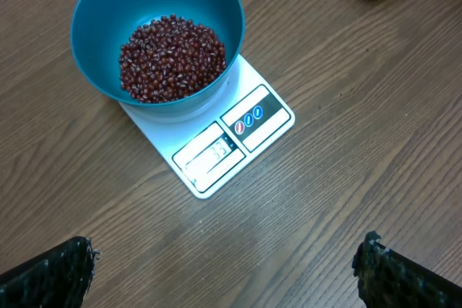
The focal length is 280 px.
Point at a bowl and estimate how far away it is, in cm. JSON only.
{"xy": [105, 21], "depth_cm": 30.3}
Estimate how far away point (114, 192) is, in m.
0.335
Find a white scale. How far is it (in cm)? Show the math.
Location: (210, 139)
Opposite edges: (161, 153), (258, 73)
Span in the image = √((258 − 161)² + (153 − 73)²) = 126 px
True span ≈ 15.2 cm
Distance = focal length × true span / span in the image = 280 × 15.2 / 126 = 33.8 cm
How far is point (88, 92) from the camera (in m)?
0.366
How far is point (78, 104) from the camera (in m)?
0.363
